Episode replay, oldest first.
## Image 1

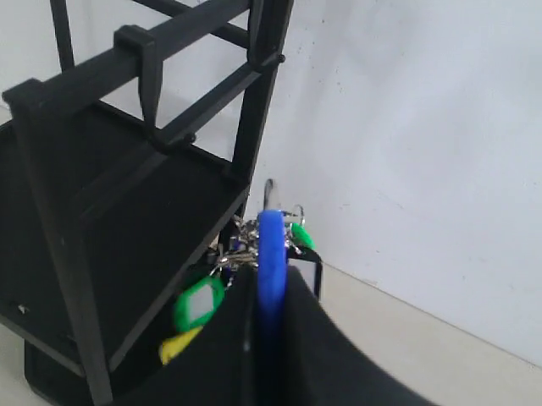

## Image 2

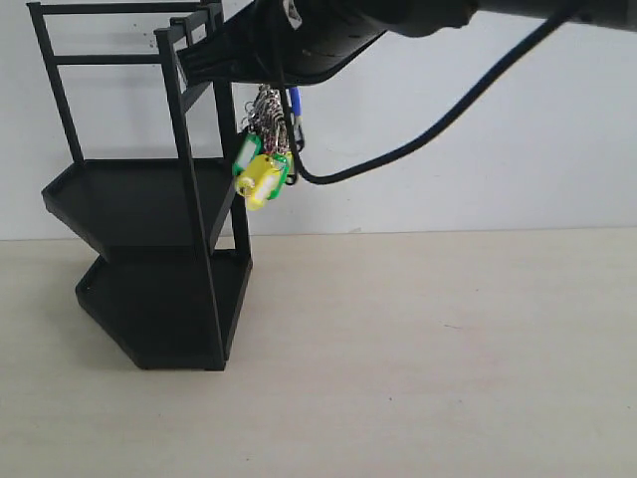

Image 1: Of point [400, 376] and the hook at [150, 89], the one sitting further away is point [400, 376].
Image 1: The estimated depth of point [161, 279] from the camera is 12.7 inches.
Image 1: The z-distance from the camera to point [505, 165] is 15.6 inches.
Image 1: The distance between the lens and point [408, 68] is 14.9 inches.
